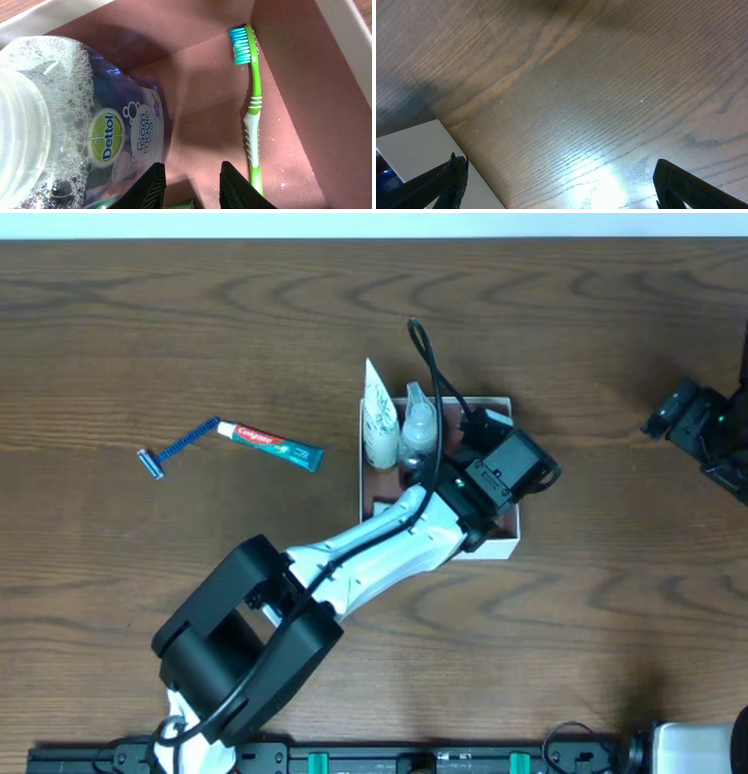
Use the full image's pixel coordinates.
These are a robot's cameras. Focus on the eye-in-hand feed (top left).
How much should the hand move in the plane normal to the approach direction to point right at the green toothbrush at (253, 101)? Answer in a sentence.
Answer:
You'd go 51 mm right and 11 mm up.
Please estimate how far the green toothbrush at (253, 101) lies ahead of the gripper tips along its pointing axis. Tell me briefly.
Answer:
59 mm.
